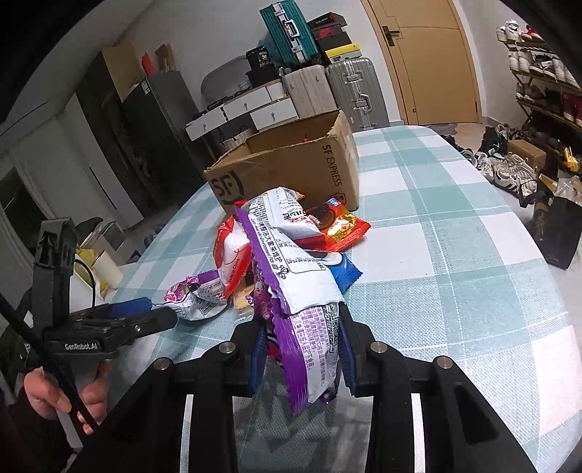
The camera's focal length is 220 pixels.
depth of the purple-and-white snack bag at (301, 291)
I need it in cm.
It's 9.6 cm away.

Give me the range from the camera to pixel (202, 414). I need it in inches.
Looks like 1.8 in.

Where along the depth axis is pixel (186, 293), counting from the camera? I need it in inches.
Estimated at 7.5 in.

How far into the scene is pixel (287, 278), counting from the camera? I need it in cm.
9.7 cm or so.

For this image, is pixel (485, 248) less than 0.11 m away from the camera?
no

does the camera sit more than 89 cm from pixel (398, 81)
yes

